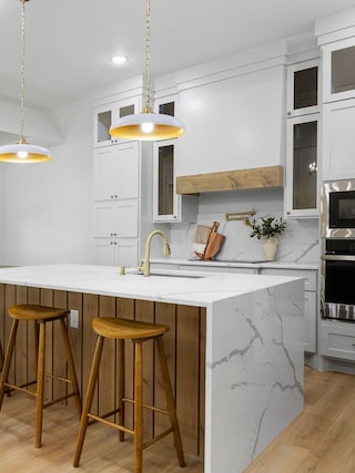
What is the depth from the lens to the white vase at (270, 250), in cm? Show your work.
Edge pixels: (271, 237), (270, 261)
Real size parallel to the image plane: about 24.3 cm
Size in the image = sqrt((271 - 270)^2 + (261 - 237)^2) = 24 px
Focal length: about 440 px
Distance from the camera = focal length * real size / size in the image = 440 * 24.3 / 24 = 445.5 cm
